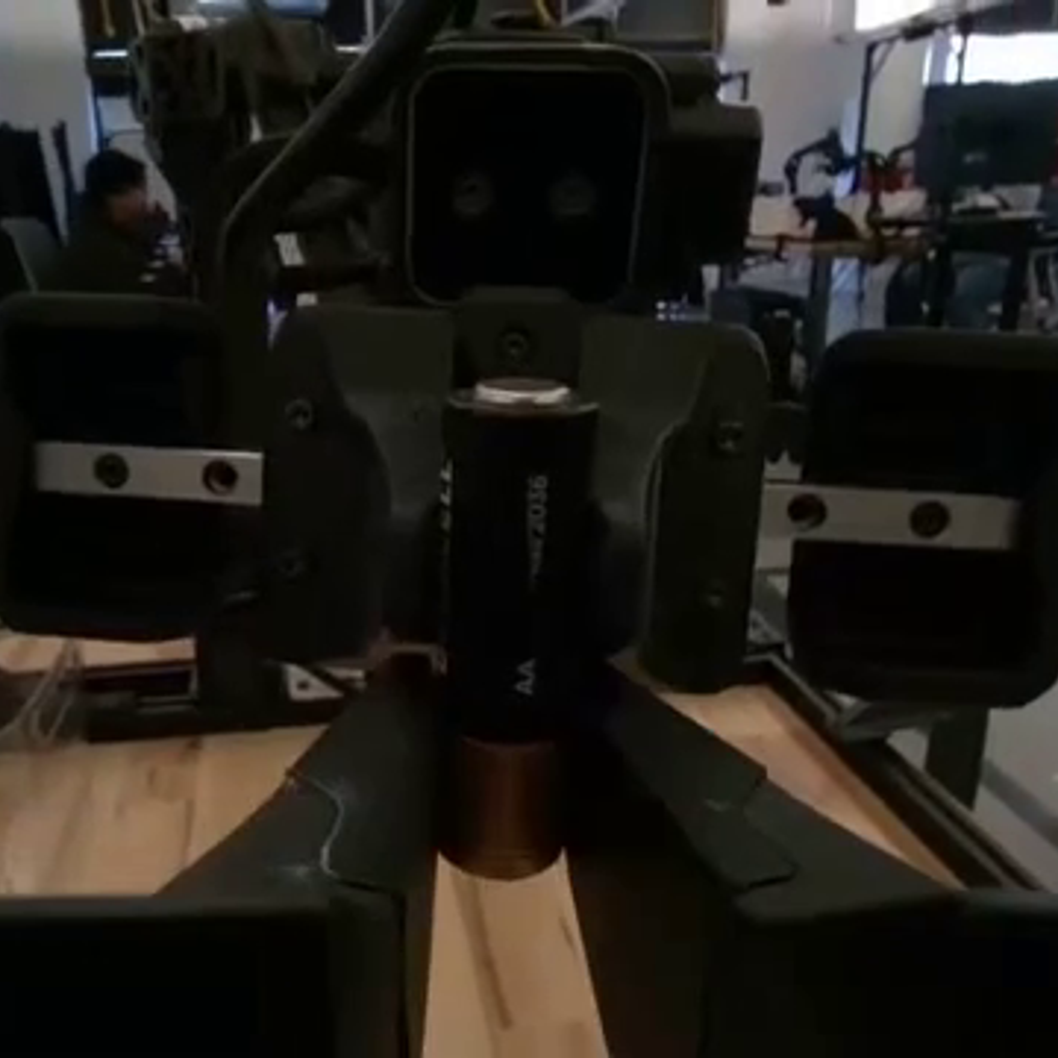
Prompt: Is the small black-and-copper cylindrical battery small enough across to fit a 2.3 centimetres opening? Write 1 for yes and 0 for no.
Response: 1

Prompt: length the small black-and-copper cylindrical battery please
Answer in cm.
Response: 4.9

